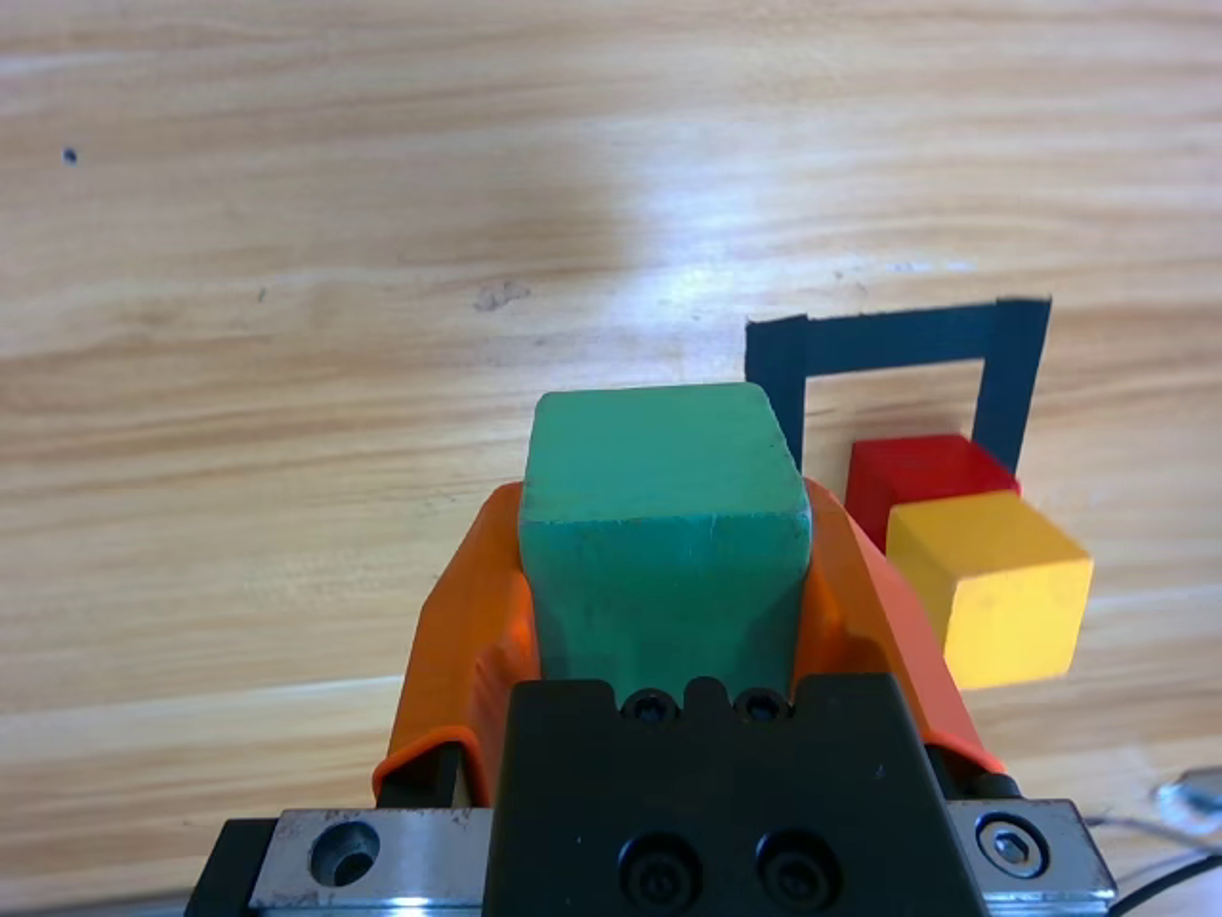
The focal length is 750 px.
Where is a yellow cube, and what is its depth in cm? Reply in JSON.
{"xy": [991, 583], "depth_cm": 19.7}
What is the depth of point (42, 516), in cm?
25.1
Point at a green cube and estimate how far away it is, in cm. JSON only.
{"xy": [663, 526], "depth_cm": 10.4}
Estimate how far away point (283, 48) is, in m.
0.196
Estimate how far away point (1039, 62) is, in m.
0.212
